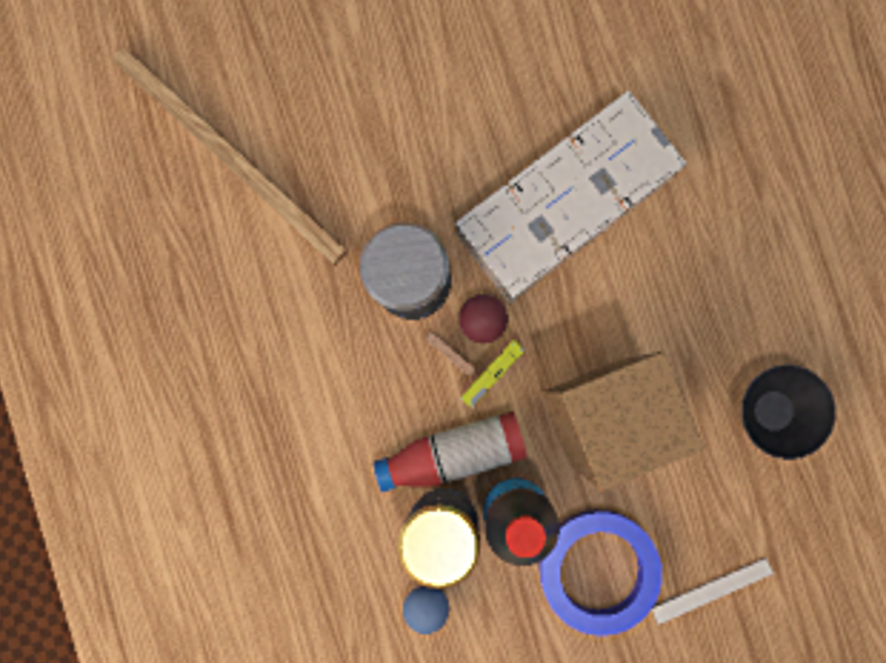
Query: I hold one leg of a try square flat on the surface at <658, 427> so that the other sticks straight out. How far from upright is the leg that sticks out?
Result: 0 deg.
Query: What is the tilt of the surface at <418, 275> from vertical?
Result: 90 deg.
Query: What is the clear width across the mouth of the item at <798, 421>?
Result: 83 millimeters.
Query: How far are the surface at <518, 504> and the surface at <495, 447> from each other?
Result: 86 millimeters.
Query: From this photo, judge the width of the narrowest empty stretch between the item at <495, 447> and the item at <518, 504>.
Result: 15 millimeters.
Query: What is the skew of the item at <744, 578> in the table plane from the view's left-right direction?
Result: 23 deg.
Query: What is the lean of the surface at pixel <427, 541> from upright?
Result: 90 deg.
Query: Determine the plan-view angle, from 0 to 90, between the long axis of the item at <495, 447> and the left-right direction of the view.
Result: 16 deg.
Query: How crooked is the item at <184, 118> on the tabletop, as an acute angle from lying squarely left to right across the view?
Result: 43 deg.
